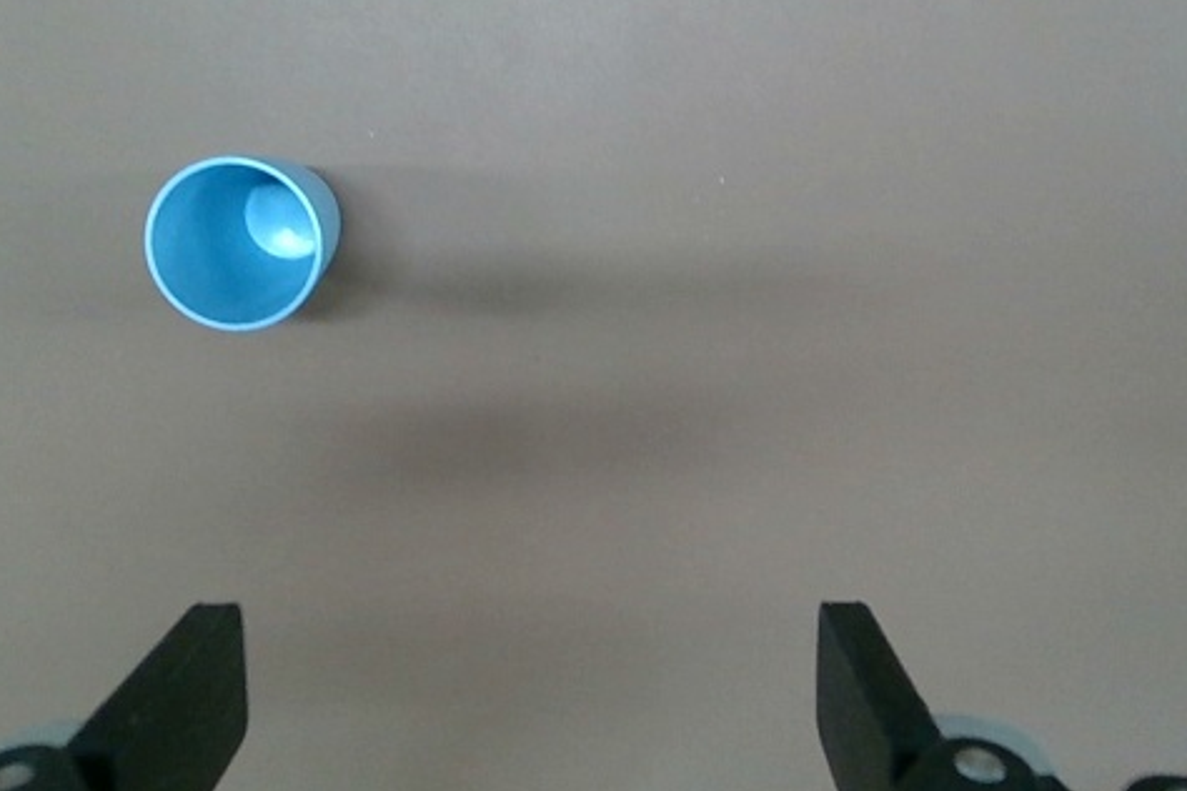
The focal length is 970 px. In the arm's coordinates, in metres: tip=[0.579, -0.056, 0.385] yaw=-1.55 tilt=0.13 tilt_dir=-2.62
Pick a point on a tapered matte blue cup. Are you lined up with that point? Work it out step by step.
Tapered matte blue cup: pixel (241, 234)
Going straight down, the gripper lands at: (535, 227)
Offset right in the picture ≈ -0.160 m
Offset up in the picture ≈ 0.004 m
Picture right, in the arm's axes = (cos(yaw), sin(yaw)) = (cos(-1.55), sin(-1.55)) = (0.021, -1.000)
Picture up, in the arm's axes = (-sin(yaw), cos(yaw)) = (1.000, 0.021)
Move = offset right · picture right + offset up · picture up = -0.160 · (0.021, -1.000) + 0.004 · (1.000, 0.021) = (0.001, 0.160) m
Goal = tip + move = (0.579, -0.056) + (0.001, 0.160) = (0.580, 0.104) m
Length of the move = √(0.001² + 0.160²) = 0.160 m
Lined up (within 0.02 m)? 0.160 ≥ 0.02, so no
